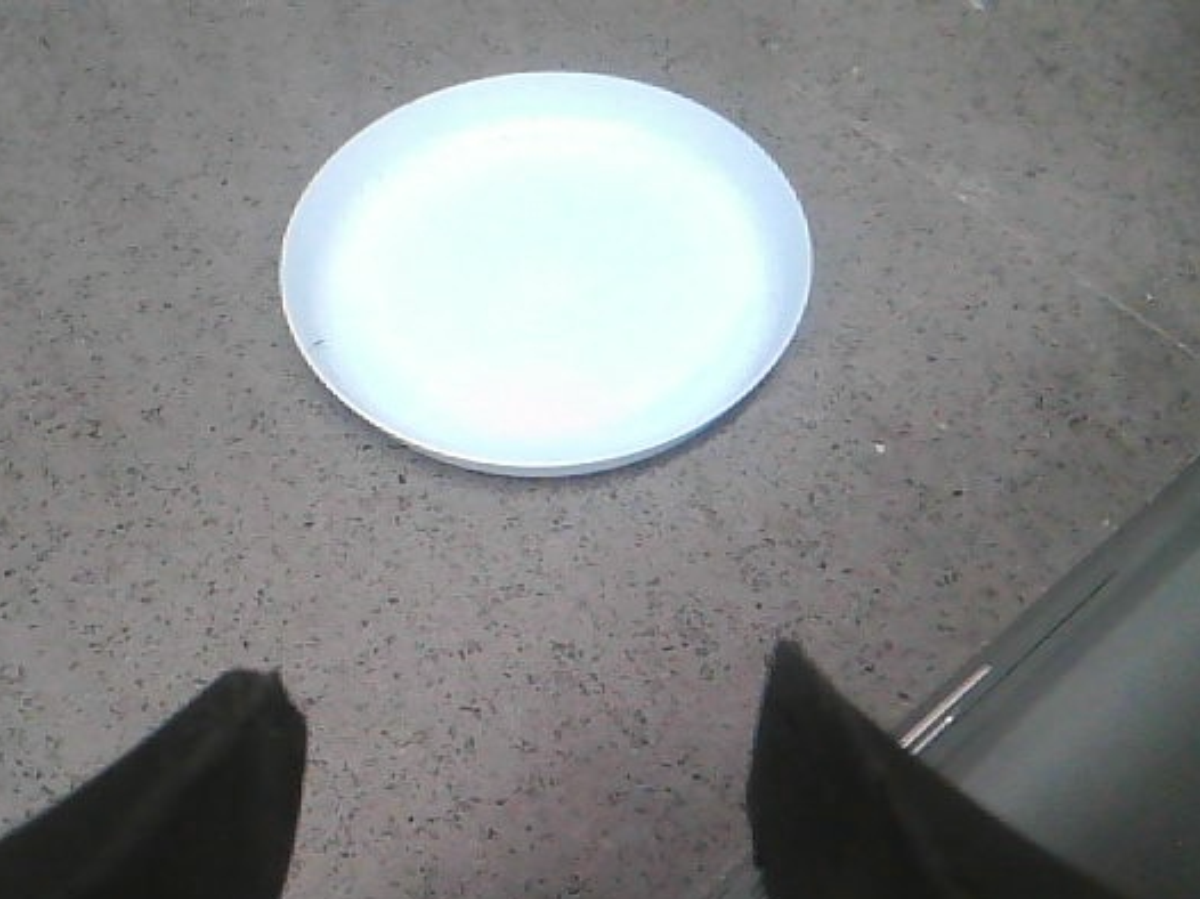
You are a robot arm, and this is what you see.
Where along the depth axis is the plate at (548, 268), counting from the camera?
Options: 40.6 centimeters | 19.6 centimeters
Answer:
40.6 centimeters
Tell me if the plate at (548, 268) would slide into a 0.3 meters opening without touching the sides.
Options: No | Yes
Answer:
Yes
